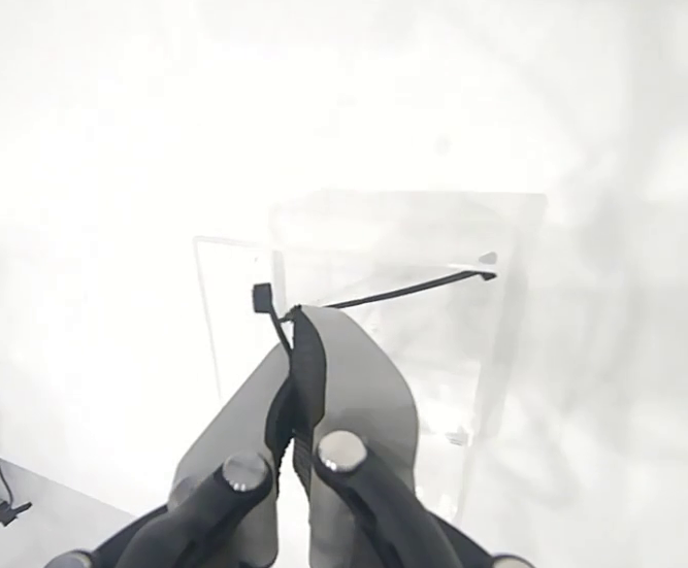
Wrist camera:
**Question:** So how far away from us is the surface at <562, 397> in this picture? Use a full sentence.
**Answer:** The depth of the surface at <562, 397> is 16 cm.

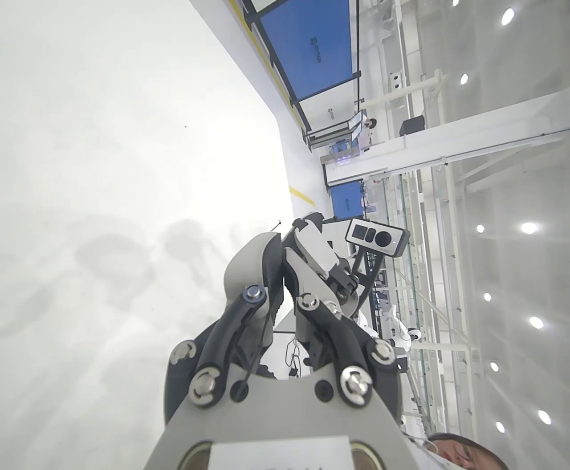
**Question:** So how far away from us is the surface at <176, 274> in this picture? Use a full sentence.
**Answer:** The depth of the surface at <176, 274> is 23 cm.

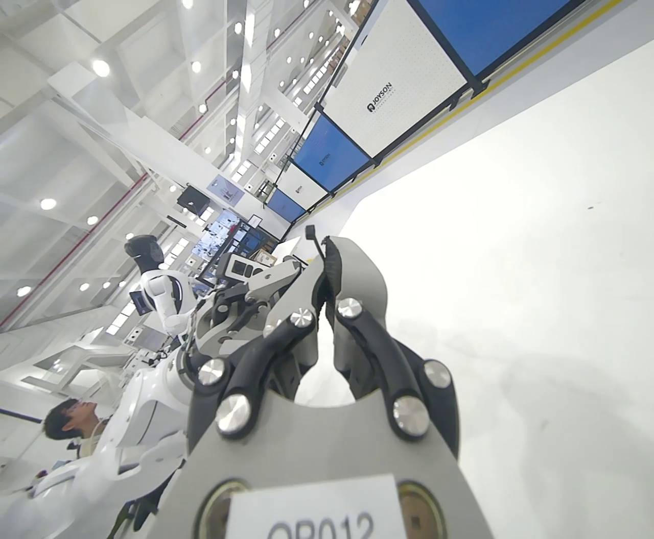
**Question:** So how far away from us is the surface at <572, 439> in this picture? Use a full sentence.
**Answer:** The depth of the surface at <572, 439> is 13 cm.

